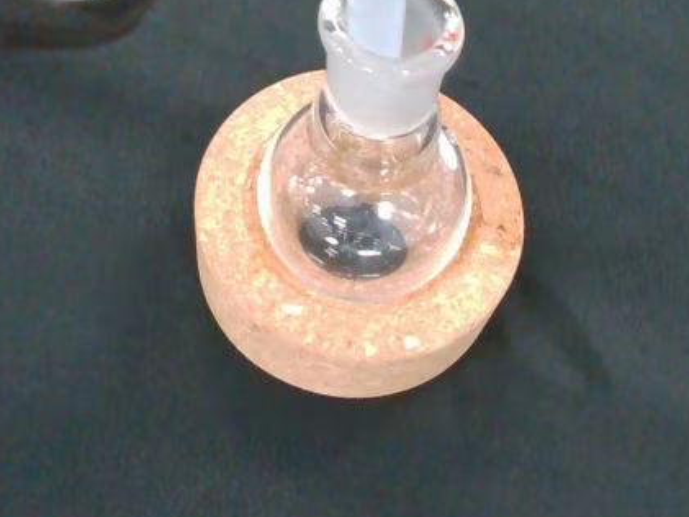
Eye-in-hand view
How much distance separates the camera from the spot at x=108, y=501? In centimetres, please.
~23.0 centimetres
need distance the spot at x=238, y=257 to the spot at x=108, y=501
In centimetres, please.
~6.3 centimetres
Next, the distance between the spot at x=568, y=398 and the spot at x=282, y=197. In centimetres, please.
~9.1 centimetres
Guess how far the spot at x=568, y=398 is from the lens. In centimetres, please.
~25.4 centimetres
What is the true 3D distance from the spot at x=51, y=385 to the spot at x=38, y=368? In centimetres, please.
~0.5 centimetres
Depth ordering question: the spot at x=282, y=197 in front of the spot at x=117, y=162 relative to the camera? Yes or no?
yes
